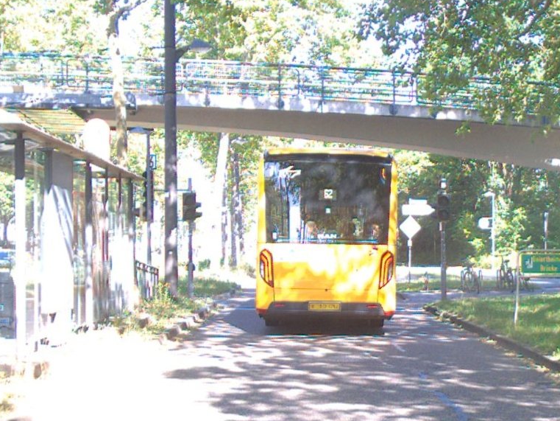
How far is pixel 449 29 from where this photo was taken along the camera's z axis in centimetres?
2558

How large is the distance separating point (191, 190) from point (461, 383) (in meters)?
21.5

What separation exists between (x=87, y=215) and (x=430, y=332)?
7.54 m

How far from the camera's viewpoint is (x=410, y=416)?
1083 centimetres

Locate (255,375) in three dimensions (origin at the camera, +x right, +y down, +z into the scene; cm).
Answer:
(-29, 190, 1435)

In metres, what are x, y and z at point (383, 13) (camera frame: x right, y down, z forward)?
(1.93, -3.50, 22.29)

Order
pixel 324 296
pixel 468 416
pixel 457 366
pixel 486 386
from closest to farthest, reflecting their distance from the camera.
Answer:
pixel 468 416 < pixel 486 386 < pixel 457 366 < pixel 324 296

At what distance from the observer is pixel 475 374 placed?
14.5 metres

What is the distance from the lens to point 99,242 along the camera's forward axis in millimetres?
17808

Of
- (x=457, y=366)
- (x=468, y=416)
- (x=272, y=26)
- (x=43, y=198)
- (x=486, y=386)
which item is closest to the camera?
(x=468, y=416)

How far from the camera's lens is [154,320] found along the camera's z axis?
21.5 m

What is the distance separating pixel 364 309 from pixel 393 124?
16037 mm

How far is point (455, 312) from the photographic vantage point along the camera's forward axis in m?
25.8

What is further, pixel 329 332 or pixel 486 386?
pixel 329 332

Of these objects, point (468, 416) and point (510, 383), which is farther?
point (510, 383)

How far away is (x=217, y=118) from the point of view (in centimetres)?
3581

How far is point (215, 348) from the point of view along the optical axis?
59.7ft

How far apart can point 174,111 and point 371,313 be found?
10.4 metres

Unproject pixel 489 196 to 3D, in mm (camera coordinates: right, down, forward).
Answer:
(13926, -874, 78356)

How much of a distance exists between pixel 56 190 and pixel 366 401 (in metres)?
4.88

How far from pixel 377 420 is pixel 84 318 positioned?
22.2ft

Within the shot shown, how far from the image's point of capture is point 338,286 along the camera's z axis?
20740 millimetres

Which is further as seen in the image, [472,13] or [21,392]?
[472,13]
